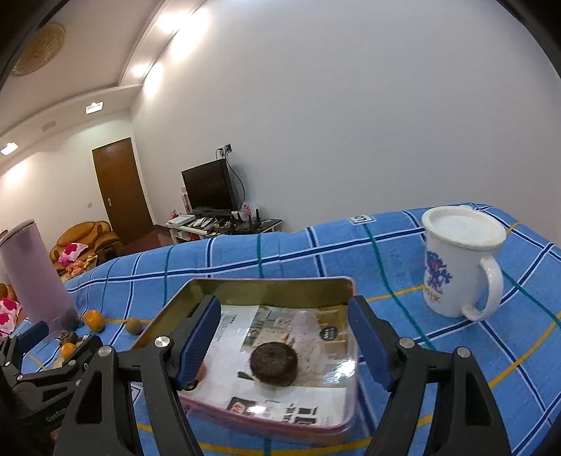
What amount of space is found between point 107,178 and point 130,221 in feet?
3.433

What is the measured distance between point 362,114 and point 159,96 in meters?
2.788

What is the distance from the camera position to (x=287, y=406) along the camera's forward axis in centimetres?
13.4

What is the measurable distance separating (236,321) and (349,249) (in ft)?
0.553

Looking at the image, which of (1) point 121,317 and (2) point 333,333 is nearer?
(2) point 333,333

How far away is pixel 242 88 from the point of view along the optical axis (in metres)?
1.339

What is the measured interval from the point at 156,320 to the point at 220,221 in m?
1.644

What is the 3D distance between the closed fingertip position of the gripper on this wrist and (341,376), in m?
0.095

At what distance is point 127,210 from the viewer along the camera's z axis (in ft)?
11.466

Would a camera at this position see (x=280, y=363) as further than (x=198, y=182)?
No

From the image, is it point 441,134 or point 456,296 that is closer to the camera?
point 456,296

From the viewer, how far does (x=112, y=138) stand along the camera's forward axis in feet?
9.602

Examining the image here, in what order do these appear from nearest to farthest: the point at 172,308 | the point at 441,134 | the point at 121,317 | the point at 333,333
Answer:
the point at 333,333
the point at 172,308
the point at 121,317
the point at 441,134

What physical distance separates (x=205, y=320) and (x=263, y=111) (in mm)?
1573

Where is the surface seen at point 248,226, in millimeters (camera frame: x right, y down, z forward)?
(-246, -108, 1502)

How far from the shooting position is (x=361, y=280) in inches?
10.10

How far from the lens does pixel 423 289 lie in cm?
21.5

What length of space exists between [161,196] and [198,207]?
1639 mm

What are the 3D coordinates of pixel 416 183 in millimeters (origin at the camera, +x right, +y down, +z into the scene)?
(694, -303, 933)

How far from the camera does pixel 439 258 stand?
0.164 meters

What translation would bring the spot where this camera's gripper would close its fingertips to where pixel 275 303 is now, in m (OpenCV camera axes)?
(-0.010, 0.037, 0.120)

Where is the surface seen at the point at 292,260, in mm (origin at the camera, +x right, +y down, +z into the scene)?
(13, 24, 279)

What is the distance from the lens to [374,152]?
1.014 m

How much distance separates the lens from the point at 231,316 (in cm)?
25.1

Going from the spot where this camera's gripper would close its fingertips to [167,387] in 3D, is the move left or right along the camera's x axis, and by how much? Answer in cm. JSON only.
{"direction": "left", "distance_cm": 3.7}

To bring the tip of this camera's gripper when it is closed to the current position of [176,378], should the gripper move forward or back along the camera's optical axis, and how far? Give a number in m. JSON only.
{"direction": "back", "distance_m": 0.073}

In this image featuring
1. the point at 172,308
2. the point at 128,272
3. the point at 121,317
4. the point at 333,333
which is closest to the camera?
the point at 333,333
